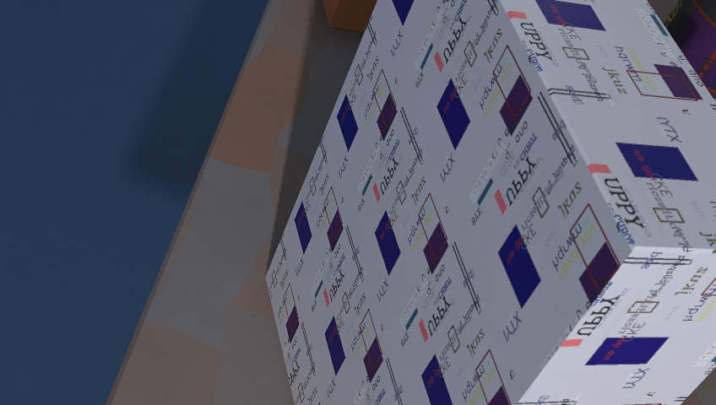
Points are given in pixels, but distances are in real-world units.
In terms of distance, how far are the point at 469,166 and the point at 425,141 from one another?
0.031m

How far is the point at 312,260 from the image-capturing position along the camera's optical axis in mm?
423

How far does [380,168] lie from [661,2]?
20.16 inches

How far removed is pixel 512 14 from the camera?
0.290m

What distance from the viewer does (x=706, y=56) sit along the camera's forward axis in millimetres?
589

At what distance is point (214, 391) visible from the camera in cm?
42.8

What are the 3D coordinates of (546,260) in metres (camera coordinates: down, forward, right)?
(0.015, 0.267, 0.048)

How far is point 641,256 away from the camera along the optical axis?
23.8 cm

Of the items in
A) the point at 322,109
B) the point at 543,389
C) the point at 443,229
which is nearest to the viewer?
the point at 543,389

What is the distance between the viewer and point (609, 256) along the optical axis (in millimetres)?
244

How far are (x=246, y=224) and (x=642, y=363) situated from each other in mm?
259

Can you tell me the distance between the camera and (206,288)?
0.465 metres

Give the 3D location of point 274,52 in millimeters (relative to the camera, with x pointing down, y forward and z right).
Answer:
(-86, 601, -48)

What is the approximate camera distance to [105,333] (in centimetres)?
123.0

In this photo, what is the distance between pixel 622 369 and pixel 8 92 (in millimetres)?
1318

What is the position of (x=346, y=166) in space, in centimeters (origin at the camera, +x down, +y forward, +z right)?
(-1.4, 39.5, -0.4)

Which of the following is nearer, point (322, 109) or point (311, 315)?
point (311, 315)

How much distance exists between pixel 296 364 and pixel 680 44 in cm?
31.2

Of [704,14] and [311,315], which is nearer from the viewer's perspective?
[311,315]

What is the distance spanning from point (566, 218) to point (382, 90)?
123mm

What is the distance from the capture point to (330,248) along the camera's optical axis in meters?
0.406

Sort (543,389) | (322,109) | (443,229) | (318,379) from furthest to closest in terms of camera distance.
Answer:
(322,109) → (318,379) → (443,229) → (543,389)

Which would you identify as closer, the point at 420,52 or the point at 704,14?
the point at 420,52
